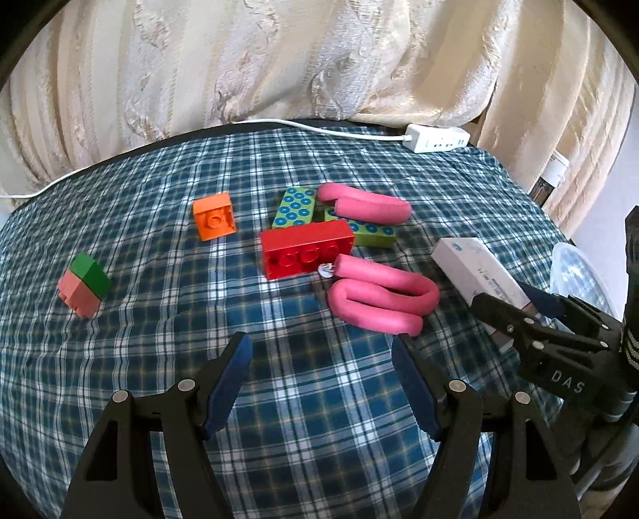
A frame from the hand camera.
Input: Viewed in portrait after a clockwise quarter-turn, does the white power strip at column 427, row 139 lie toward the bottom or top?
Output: bottom
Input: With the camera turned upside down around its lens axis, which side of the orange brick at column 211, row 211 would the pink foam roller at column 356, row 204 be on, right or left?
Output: left
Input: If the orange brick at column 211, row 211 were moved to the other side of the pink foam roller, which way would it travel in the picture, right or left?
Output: right
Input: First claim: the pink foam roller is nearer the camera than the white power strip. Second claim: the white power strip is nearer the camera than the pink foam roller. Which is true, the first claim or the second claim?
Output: the first claim
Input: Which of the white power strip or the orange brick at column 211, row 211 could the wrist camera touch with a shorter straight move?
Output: the orange brick
